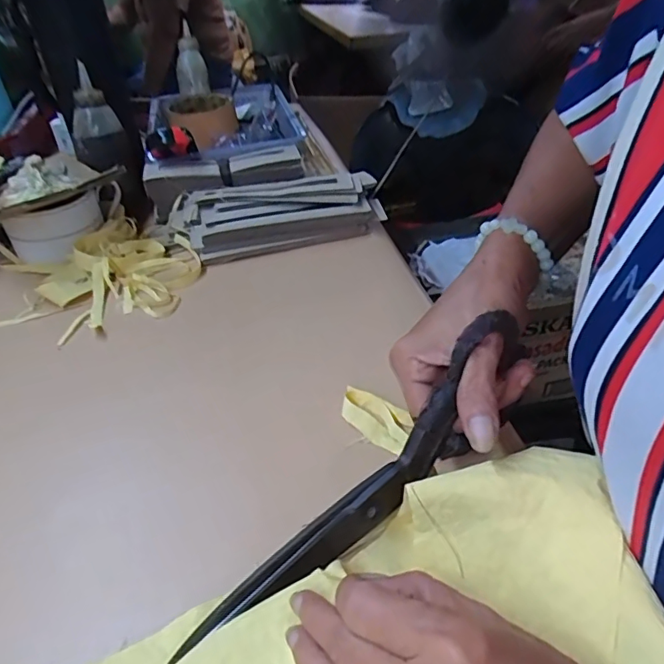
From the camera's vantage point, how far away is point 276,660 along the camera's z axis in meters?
0.225

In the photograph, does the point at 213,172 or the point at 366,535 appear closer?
the point at 366,535

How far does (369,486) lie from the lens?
0.263 meters

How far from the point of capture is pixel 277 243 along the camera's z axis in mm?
491

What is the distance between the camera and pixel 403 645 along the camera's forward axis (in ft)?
0.572

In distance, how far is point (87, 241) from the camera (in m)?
0.474

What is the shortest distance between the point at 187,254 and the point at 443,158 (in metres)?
0.622

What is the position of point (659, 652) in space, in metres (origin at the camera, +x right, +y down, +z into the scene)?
(0.125, 0.123, 0.200)

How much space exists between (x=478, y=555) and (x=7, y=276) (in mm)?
470

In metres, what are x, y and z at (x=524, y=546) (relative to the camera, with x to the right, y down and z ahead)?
(0.089, 0.099, 0.241)

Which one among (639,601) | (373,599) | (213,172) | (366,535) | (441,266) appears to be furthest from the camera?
(441,266)

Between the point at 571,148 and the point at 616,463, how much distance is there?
0.678ft

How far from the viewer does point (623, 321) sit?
197mm

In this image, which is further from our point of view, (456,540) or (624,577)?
(456,540)

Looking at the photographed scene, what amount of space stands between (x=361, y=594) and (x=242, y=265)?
0.351 meters

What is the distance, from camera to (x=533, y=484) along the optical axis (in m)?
0.245

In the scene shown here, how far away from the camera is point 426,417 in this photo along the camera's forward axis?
0.266 meters

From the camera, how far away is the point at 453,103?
90.8 cm

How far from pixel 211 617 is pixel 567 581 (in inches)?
6.23

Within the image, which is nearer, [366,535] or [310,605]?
[310,605]

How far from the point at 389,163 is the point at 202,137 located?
36.6 cm

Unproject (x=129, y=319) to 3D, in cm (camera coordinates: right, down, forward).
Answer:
(-16.8, -1.0, 43.3)

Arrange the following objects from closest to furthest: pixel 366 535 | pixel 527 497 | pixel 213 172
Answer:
pixel 527 497 < pixel 366 535 < pixel 213 172
